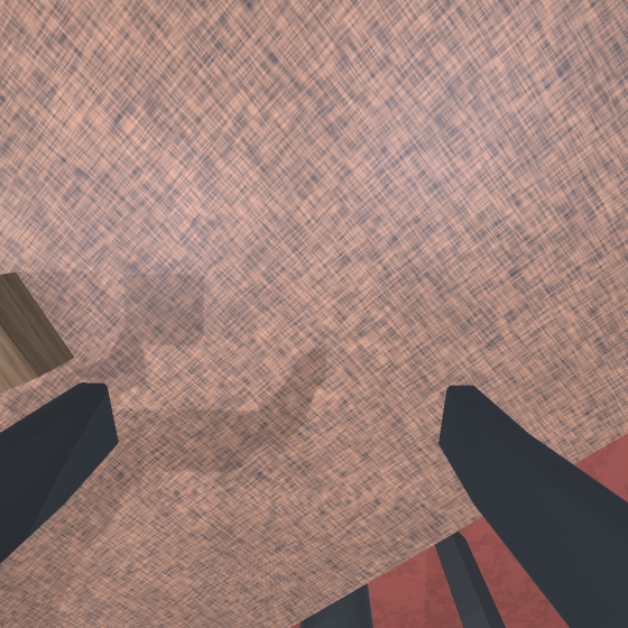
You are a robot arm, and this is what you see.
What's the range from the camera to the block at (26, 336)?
about 20.3 centimetres
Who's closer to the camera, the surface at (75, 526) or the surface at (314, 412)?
the surface at (314, 412)
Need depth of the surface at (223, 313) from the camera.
about 21.8 centimetres
